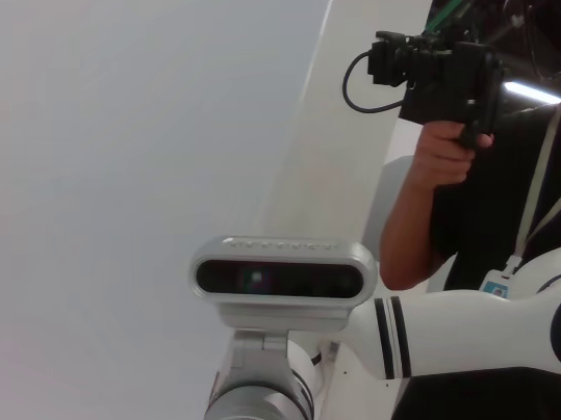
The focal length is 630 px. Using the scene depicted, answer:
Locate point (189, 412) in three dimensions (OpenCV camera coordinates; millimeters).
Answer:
(-96, 216, 673)

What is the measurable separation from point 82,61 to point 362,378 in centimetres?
98.0

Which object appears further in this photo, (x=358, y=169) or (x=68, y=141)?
(x=358, y=169)

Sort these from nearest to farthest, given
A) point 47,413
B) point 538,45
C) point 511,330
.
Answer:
point 511,330 → point 47,413 → point 538,45

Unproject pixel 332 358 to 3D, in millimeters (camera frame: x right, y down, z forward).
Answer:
(115, 330, 1405)

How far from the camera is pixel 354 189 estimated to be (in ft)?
5.013

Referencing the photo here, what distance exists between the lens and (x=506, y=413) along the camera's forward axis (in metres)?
0.760

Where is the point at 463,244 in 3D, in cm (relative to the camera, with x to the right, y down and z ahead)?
(24.1, 4.6, 84.2)

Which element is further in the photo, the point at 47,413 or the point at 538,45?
the point at 538,45

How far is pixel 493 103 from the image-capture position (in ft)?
2.178

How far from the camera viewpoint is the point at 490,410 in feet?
2.540

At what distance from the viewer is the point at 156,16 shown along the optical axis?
0.703 m

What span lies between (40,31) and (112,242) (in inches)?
9.60

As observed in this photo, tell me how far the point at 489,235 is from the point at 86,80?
517mm

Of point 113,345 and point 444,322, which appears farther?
point 113,345

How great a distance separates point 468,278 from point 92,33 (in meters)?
0.547

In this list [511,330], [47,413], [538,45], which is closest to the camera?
[511,330]

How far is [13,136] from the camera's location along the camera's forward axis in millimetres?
688

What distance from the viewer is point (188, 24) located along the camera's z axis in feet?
2.311

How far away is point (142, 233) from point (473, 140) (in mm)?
370

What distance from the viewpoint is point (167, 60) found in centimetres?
70.1

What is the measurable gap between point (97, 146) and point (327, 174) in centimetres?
83.7

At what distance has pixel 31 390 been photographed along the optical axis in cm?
67.3
